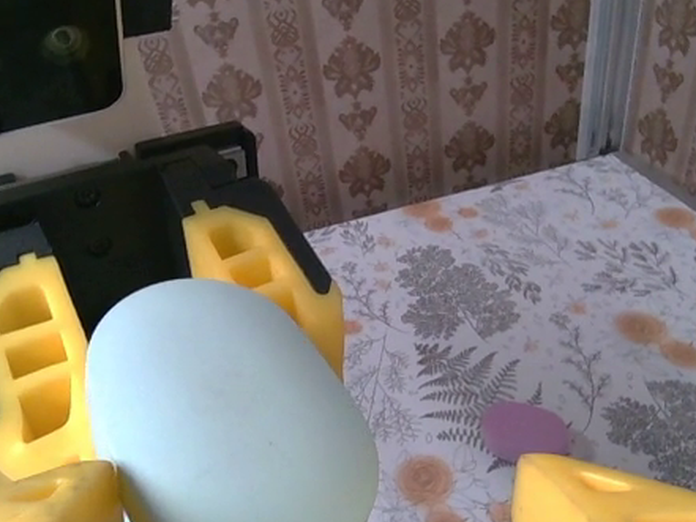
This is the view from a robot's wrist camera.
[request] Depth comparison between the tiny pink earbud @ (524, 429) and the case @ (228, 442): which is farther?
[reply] The tiny pink earbud.
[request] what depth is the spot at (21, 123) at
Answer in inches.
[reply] About 5.1 in.
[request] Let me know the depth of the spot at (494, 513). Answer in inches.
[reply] About 16.6 in.
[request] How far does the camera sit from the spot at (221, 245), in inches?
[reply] About 5.9 in.
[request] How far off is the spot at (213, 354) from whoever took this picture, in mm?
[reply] About 105 mm.
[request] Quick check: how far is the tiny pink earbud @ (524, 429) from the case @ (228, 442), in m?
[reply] About 0.390 m.
